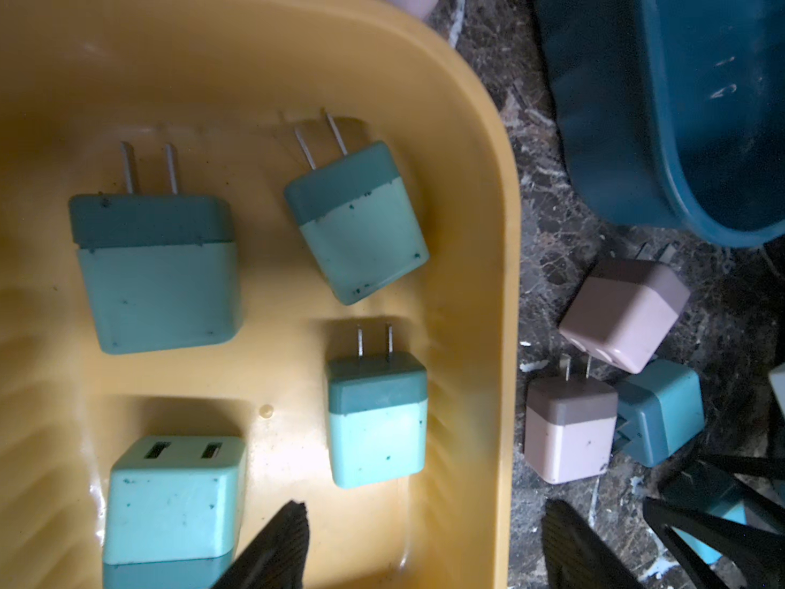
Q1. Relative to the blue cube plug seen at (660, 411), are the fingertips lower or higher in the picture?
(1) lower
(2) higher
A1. 1

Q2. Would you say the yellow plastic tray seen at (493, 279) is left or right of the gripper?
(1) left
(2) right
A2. 2

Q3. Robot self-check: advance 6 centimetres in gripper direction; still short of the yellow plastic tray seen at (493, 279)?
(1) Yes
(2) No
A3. 2

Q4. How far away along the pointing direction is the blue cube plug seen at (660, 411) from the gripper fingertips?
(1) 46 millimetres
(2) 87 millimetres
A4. 2

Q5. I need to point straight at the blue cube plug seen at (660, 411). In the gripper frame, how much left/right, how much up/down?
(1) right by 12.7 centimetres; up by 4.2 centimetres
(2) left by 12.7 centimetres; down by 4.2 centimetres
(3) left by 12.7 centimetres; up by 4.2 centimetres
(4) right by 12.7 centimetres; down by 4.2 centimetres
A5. 4

